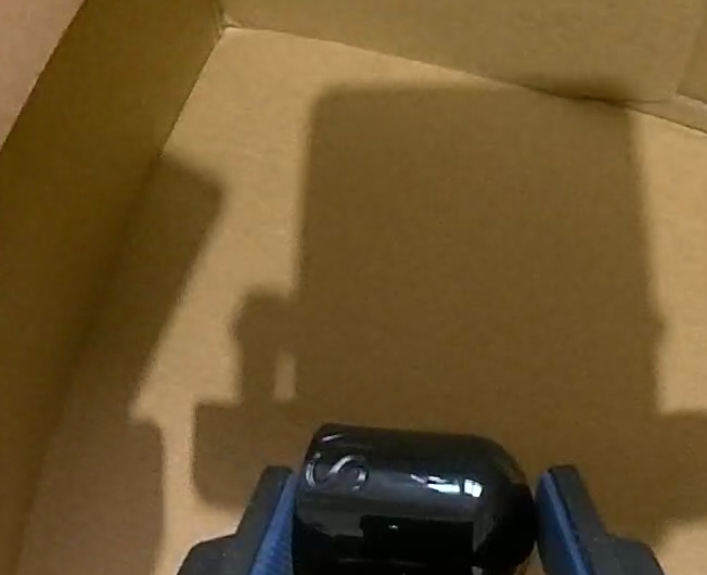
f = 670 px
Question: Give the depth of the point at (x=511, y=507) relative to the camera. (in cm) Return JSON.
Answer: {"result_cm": 11.0}

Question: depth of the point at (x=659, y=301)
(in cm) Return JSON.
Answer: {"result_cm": 16.1}

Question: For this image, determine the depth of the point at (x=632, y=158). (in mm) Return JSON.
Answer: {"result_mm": 171}

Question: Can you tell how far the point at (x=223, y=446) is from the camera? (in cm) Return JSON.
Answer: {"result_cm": 16.8}

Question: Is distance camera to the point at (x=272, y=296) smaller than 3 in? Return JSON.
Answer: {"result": false}

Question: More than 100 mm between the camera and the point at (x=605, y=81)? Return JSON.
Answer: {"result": true}

